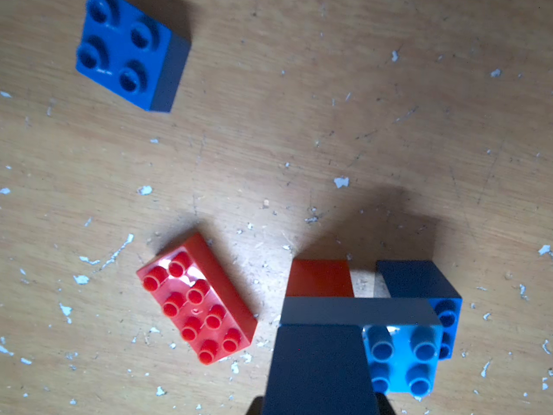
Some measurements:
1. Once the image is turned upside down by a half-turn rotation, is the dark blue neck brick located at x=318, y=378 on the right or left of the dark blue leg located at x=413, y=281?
right
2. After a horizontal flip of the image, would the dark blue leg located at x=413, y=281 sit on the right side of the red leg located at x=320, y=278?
no
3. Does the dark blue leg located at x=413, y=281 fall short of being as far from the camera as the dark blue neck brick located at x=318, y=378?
no
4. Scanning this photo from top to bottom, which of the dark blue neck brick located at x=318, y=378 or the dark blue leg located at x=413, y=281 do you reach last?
the dark blue neck brick
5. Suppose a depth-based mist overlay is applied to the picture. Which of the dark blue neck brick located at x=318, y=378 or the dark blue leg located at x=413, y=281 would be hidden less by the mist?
the dark blue neck brick
